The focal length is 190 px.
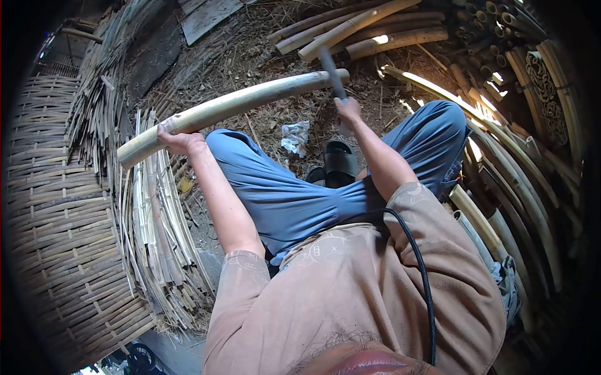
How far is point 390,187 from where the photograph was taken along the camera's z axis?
0.360 metres

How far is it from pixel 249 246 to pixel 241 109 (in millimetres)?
351

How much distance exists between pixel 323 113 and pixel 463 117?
0.551 meters

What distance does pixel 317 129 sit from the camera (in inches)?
30.36

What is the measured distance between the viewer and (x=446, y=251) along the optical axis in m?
0.160

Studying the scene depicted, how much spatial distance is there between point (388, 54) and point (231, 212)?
0.997 metres

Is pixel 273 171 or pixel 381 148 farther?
pixel 273 171

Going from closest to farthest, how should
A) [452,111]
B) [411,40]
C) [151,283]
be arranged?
[452,111], [411,40], [151,283]

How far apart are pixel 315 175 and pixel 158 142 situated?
55.3 cm

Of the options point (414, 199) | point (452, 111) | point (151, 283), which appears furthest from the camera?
point (151, 283)

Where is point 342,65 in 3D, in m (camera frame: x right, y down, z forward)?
(0.187, -0.584, 0.739)

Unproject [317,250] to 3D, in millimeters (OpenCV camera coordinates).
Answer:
(30, 115, 363)

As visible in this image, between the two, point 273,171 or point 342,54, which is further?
point 342,54

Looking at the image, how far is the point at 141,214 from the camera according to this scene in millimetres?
828

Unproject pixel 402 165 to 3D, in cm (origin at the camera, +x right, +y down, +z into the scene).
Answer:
(20.9, -5.3, 36.1)

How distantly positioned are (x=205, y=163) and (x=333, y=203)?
321 mm

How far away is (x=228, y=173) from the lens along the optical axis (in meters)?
0.453

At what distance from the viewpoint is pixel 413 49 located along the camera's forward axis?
2.267ft

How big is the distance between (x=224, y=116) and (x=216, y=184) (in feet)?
0.608

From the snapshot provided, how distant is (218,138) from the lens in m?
0.453

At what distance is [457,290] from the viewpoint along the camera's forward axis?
0.111m

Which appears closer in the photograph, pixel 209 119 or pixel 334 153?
pixel 209 119

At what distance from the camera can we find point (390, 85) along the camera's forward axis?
2.332 feet
